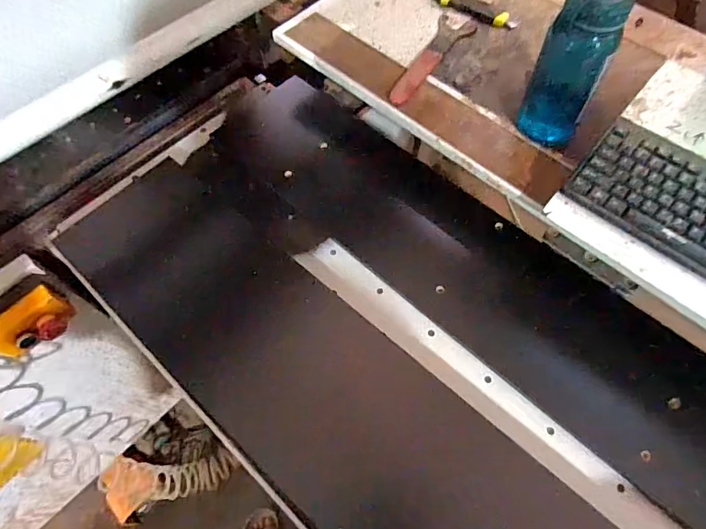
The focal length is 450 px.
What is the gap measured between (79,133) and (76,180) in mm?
88

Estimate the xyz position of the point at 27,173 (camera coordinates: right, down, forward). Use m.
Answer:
(-0.565, -0.160, 0.814)

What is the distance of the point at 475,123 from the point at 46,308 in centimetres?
72.0

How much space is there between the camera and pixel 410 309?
674 mm

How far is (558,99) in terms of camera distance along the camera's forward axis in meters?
0.59

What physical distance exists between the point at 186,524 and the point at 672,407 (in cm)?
130.4

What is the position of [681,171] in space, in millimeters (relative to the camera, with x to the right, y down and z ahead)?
(401, -113, 532)

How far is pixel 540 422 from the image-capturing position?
59.8 cm

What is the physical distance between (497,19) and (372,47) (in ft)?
0.74

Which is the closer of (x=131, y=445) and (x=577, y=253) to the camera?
(x=577, y=253)

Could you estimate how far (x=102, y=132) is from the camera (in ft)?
2.77

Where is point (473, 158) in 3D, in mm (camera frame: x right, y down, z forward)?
(176, -153, 643)

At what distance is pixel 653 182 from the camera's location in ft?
1.75

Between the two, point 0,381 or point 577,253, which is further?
point 0,381

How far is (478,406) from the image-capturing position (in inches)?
24.13

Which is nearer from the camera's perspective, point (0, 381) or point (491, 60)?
point (491, 60)

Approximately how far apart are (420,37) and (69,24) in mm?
513

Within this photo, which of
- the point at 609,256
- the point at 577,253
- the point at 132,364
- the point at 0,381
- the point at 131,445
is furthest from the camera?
the point at 131,445

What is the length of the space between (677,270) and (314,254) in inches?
18.69

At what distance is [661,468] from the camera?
0.59 metres

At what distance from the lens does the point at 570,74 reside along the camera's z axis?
0.56 meters

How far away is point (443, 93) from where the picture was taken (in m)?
0.70

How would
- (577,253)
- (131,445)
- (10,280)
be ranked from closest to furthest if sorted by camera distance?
1. (577,253)
2. (10,280)
3. (131,445)
